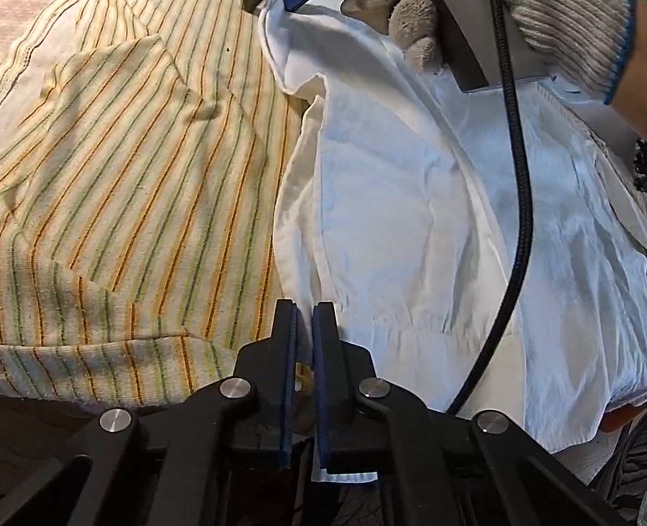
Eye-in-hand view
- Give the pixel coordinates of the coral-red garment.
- not in view
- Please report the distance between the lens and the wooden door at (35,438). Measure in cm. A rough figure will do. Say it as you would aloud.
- not in this picture
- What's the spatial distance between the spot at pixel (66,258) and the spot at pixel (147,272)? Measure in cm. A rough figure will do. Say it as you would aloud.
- three centimetres
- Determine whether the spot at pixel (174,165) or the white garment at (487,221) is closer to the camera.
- the spot at pixel (174,165)
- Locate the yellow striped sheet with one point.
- (113,171)
